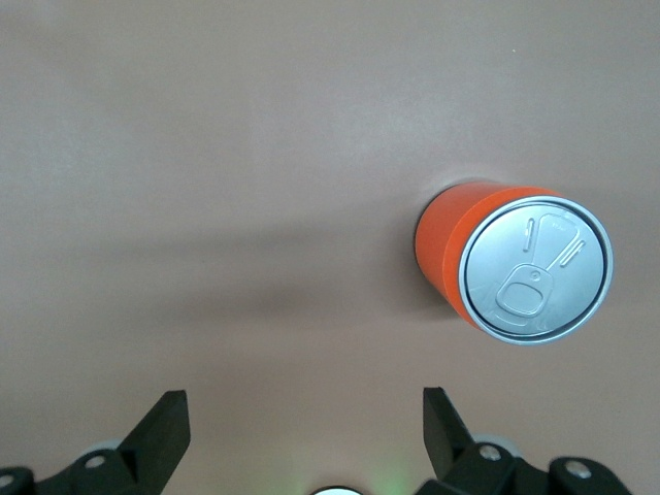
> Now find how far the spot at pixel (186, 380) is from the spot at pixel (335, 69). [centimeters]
About 55.9 centimeters, straight-line.
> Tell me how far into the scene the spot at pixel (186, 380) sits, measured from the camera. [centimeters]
Its depth is about 68.2 centimeters.
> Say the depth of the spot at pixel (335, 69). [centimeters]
57.7 centimeters, roughly.
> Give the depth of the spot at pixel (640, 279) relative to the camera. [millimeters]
I'd say 629 millimeters.
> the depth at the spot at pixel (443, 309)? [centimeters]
Its depth is about 64.7 centimeters.
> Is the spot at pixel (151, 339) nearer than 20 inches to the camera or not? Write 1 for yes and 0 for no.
0
